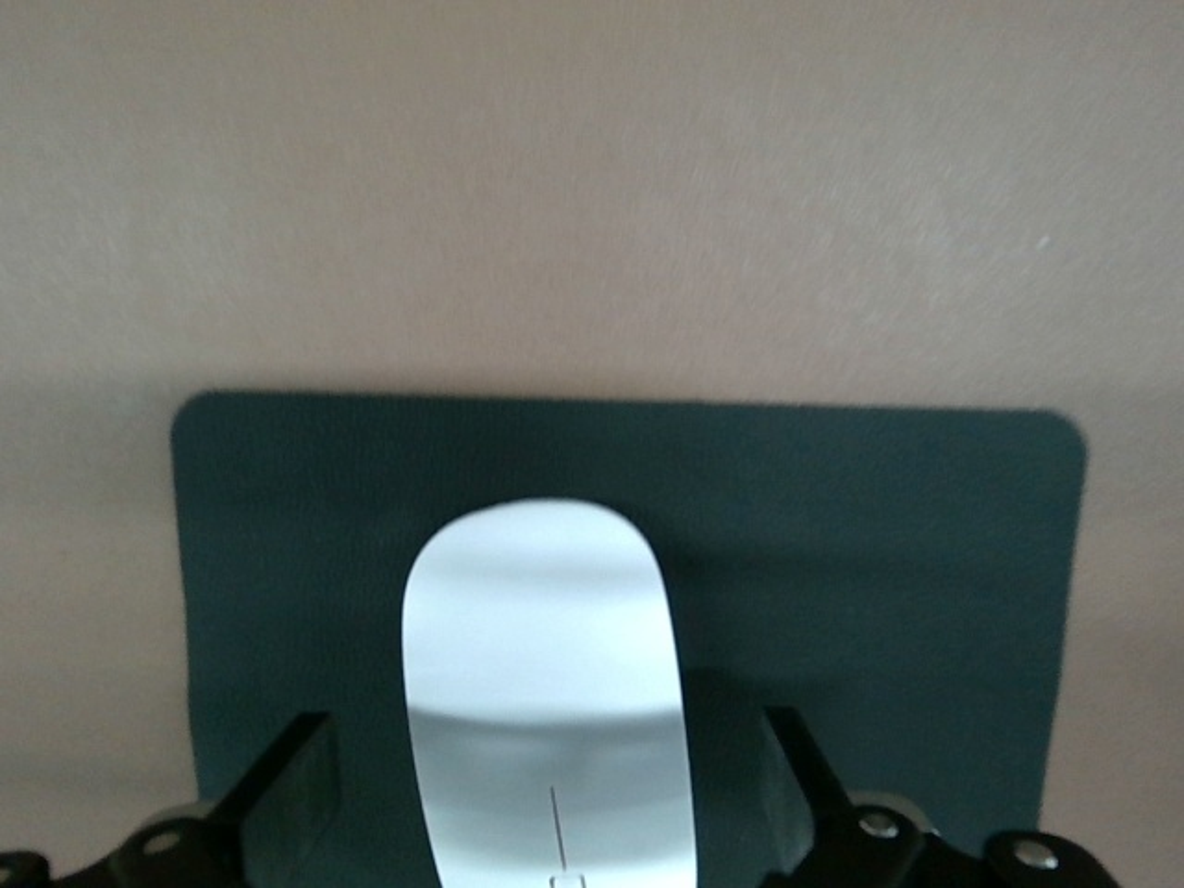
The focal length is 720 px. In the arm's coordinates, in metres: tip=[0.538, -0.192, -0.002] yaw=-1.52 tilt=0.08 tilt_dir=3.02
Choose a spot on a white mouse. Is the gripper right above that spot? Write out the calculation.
White mouse: pixel (544, 666)
Going straight down, the gripper lands at: (552, 723)
Offset right in the image ≈ 0.000 m
Offset up in the image ≈ 0.016 m
Image right, in the arm's axes = (cos(yaw), sin(yaw)) = (cos(-1.52), sin(-1.52)) = (0.051, -0.999)
Image up, in the arm's axes = (-sin(yaw), cos(yaw)) = (0.999, 0.051)
Move = offset right * image right + offset up * image up = 0.000 * (0.051, -0.999) + 0.016 * (0.999, 0.051) = (0.016, 0.001) m
Goal = tip + move = (0.538, -0.192) + (0.016, 0.001) = (0.554, -0.191) m
Length of the move = sqrt(0.016^2 + 0.001^2) = 0.016 m
Lined up (within 0.02 m)? 0.016 < 0.02, so yes
